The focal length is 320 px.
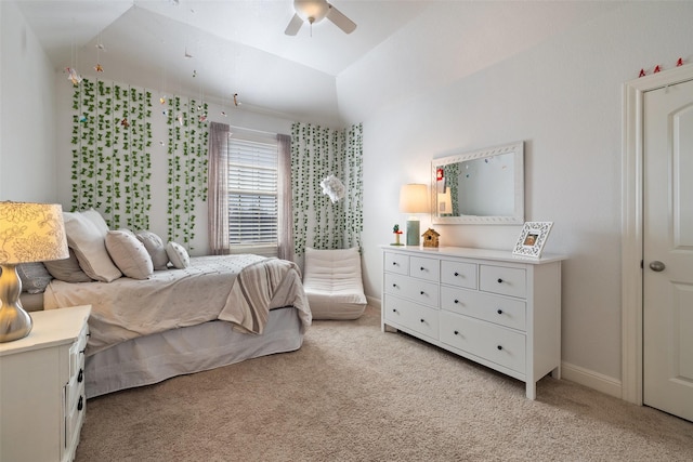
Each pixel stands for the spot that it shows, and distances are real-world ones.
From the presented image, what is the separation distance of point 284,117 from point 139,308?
303 centimetres

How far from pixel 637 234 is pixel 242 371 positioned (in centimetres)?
280

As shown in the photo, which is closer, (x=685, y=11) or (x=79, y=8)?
(x=685, y=11)

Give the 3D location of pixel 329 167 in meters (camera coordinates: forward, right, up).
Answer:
(4.66, -0.25, 0.94)

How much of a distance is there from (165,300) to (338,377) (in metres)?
1.34

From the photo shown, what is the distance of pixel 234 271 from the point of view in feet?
8.41

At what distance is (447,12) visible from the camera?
2.57 metres

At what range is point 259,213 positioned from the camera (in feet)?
13.7

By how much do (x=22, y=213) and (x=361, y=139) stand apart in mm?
3719

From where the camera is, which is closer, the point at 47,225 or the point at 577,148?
the point at 47,225

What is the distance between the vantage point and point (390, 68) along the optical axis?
132 inches

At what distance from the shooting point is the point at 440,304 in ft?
8.66

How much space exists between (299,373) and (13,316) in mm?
1611

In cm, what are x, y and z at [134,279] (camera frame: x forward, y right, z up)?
(223, -149, -34)

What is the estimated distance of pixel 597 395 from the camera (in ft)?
6.76

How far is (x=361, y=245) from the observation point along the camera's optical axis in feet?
14.6

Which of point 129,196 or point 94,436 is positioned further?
point 129,196

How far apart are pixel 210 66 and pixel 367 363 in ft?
10.6

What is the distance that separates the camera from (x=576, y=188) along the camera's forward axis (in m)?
2.25

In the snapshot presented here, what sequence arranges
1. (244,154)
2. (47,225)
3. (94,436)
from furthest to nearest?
1. (244,154)
2. (94,436)
3. (47,225)

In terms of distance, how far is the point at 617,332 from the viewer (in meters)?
2.06

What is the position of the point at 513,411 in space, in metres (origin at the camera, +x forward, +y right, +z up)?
(1.88, 0.99, -1.07)

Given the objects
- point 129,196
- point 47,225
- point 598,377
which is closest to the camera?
point 47,225
